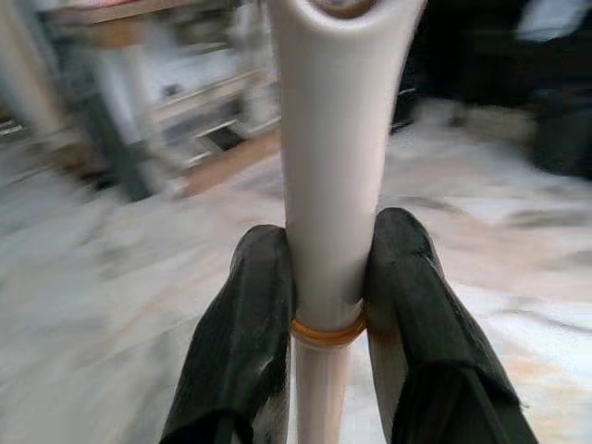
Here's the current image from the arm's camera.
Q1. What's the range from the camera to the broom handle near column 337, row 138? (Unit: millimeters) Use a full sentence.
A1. The depth of the broom handle near column 337, row 138 is 66 mm.

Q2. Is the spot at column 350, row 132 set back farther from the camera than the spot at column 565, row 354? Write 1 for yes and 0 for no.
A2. 0

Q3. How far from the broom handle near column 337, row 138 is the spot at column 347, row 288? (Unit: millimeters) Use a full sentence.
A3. In the real scene, the spot at column 347, row 288 and the broom handle near column 337, row 138 are separated by 38 mm, point to point.

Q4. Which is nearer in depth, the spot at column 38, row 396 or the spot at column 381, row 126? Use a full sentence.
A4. The nearer to the camera, of the spot at column 38, row 396 and the spot at column 381, row 126, is the spot at column 381, row 126.

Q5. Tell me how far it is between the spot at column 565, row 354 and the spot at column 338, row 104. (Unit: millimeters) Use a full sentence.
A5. The spot at column 565, row 354 and the spot at column 338, row 104 are 1051 mm apart.

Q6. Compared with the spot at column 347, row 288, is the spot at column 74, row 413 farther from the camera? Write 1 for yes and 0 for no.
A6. 1

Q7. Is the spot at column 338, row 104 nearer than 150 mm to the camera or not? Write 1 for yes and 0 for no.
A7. 1

